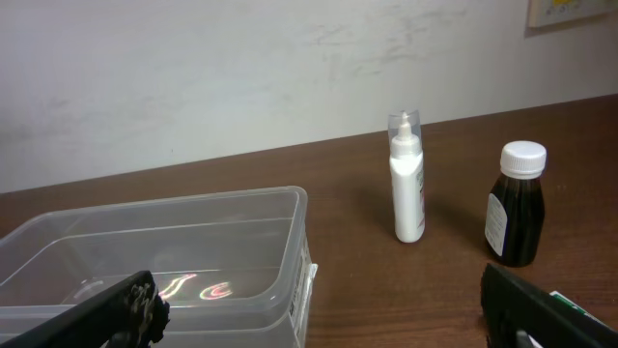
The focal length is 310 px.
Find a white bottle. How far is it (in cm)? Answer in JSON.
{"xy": [407, 151], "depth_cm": 29.2}
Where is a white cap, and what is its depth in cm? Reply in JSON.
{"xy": [524, 154], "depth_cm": 24.3}
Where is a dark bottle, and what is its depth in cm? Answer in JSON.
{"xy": [516, 206], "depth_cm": 25.9}
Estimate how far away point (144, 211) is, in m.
0.333
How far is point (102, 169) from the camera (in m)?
0.703
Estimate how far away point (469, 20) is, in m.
0.526
